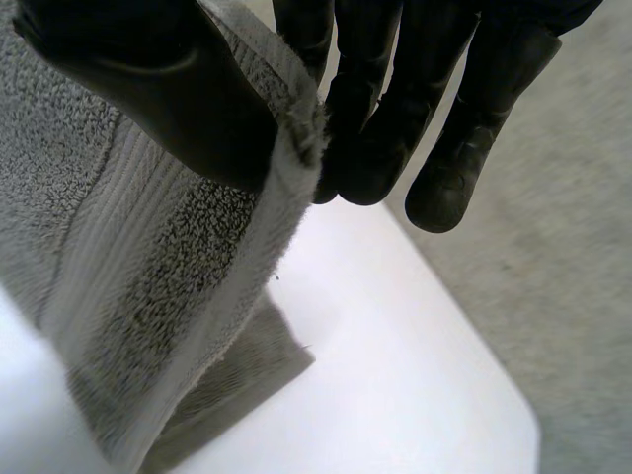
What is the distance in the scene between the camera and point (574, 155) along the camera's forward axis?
0.56 metres

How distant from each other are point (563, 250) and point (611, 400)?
23.8 centimetres

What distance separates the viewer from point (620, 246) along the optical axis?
0.55 metres

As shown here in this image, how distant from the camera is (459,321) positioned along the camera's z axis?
2.150ft

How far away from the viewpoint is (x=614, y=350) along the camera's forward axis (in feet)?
1.87

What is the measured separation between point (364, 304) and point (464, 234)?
26.2cm

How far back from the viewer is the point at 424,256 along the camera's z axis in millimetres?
704

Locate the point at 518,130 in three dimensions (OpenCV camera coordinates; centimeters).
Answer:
(31.6, -15.8, 59.2)

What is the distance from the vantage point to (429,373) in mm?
509

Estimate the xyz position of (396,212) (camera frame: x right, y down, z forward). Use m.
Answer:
(0.154, -0.039, 0.718)

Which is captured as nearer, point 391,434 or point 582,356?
point 391,434

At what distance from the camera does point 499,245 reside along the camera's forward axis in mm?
634

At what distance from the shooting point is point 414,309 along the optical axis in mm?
578

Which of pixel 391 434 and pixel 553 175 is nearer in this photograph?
pixel 391 434

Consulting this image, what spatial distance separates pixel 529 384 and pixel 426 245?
0.28 meters

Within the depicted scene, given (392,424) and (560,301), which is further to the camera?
(560,301)

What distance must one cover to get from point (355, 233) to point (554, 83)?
0.36 meters

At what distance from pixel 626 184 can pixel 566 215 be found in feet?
0.27

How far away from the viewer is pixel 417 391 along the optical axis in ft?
1.55

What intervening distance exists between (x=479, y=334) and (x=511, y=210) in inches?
8.67

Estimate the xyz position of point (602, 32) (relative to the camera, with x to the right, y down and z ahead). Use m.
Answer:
(0.391, -0.272, 0.519)
